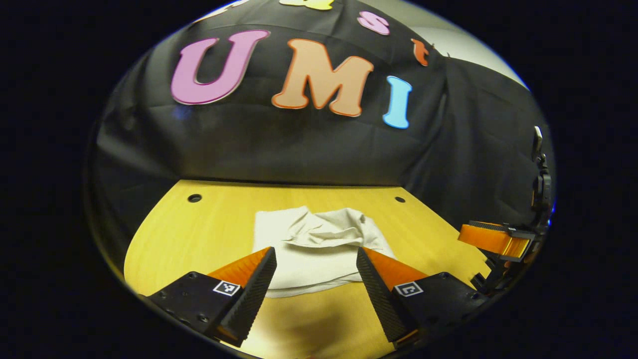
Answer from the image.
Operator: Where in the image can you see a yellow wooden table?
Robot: (199,234)
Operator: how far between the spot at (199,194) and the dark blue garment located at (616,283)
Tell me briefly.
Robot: I don't see any dark blue garment in this image.
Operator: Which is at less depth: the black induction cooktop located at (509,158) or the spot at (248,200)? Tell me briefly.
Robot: I don't see any black induction cooktop in this image.
